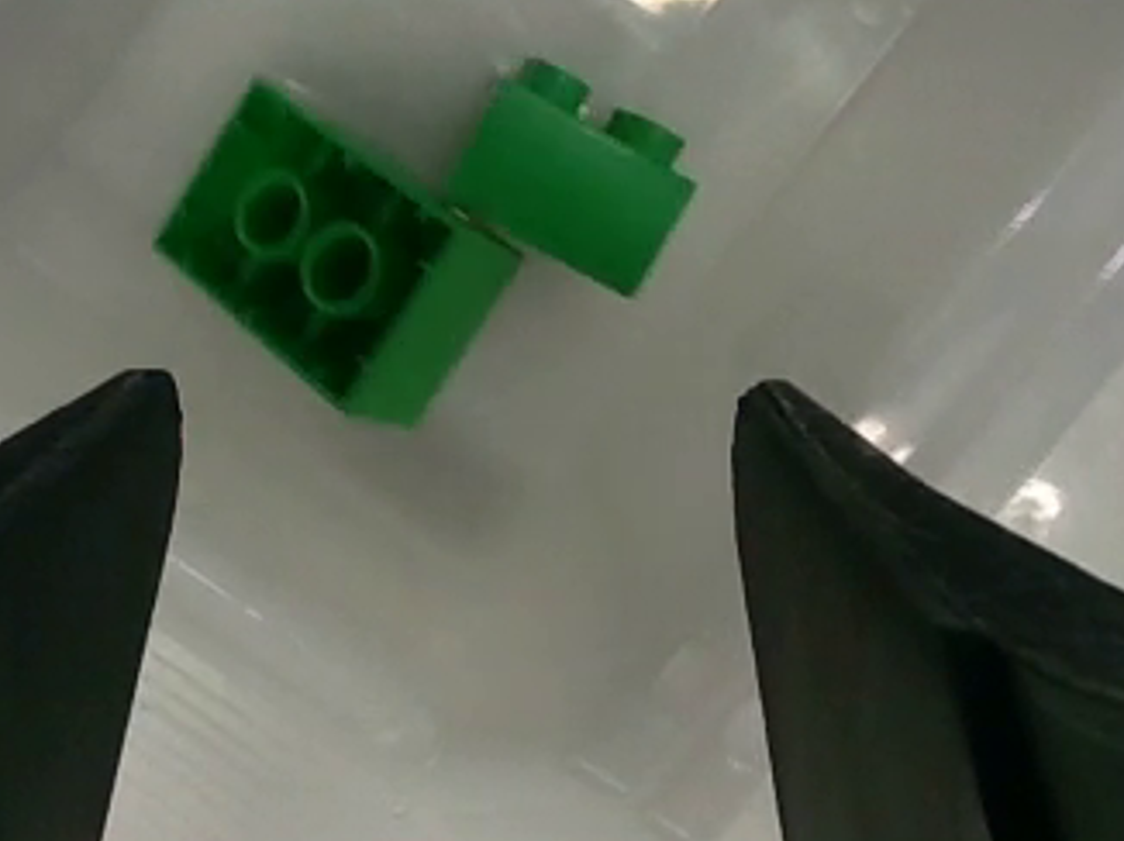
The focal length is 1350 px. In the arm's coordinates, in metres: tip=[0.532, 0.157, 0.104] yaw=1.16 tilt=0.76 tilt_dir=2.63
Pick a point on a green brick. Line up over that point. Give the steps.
Green brick: pixel (360, 280)
Going straight down, the gripper lands at: (431, 328)
Gap right in the picture ≈ -0.010 m
Gap up in the picture ≈ 0.006 m
Picture right, in the arm's axes = (cos(yaw), sin(yaw)) = (cos(1.16), sin(1.16)) = (0.399, 0.917)
Picture up, in the arm's axes = (-sin(yaw), cos(yaw)) = (-0.917, 0.399)
Move = gap right × picture right + gap up × picture up = -0.010 × (0.399, 0.917) + 0.006 × (-0.917, 0.399) = (-0.009, -0.007) m
Goal = tip + move = (0.532, 0.157) + (-0.009, -0.007) = (0.523, 0.150) m
Distance to move = √((-0.009)² + (-0.007)²) = 0.011 m
Lined up already (within 0.02 m)? 0.011 < 0.02, so yes
